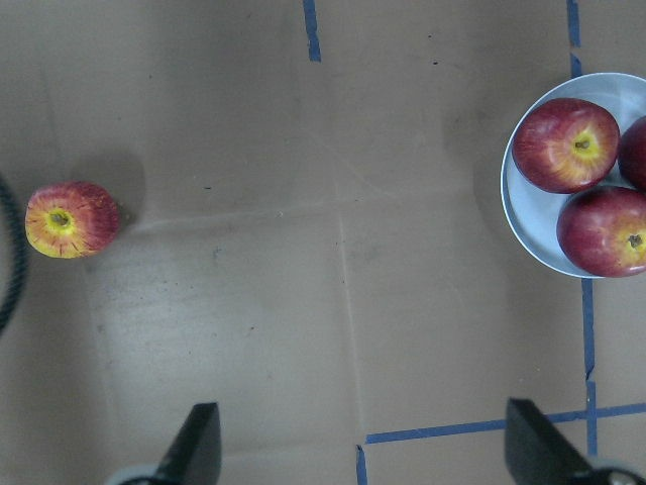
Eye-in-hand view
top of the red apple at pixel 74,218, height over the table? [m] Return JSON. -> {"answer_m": 0.059}
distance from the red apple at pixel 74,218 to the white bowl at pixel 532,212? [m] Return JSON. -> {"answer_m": 0.408}
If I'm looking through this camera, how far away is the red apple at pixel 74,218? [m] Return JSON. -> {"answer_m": 0.390}
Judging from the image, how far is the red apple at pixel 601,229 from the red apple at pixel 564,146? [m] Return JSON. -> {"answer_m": 0.078}
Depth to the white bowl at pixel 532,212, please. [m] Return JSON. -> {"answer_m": 0.439}
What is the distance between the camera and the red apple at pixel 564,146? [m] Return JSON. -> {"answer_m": 0.366}
